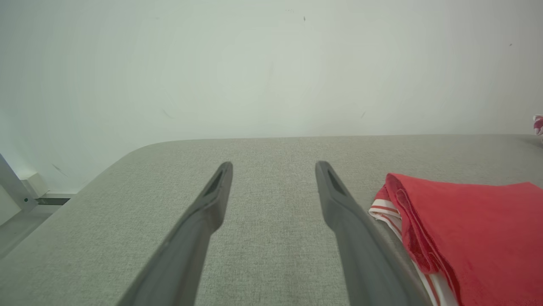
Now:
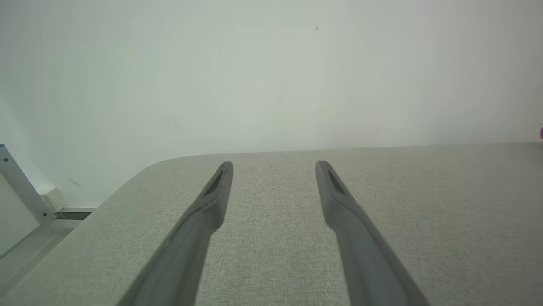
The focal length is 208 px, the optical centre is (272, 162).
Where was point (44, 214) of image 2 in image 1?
[25, 199]
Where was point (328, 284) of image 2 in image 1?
[310, 257]
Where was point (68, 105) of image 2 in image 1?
[53, 87]
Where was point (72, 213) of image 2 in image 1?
[54, 199]
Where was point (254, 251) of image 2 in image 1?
[242, 228]
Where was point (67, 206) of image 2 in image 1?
[49, 192]
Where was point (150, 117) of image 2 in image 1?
[138, 103]
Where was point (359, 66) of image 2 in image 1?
[348, 61]
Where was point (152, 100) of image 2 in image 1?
[142, 86]
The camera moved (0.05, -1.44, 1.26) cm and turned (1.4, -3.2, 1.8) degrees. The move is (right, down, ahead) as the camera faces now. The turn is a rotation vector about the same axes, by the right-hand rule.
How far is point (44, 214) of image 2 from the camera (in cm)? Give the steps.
In image 1: (25, 199)
Lens distortion: too large to triangulate
Depth by eye ~ 68.5 cm
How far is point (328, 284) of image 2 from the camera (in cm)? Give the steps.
In image 1: (310, 257)
Lens distortion: small
Without the rotation = (310, 257) rotated by (-1.4, 3.2, -1.8) degrees = (326, 263)
Parallax in y = 263 - 284 = -21 px
Pixels from centre = 263 - 162 = 101 px
Depth = (focal length * move down - pixels from centre * move ahead) / parallax = (208 * (-1.44) - 101 * 1.26) / (-21) = (-299.52 - 127.26) / (-21) = -426.78 / (-21) = 20.3 cm
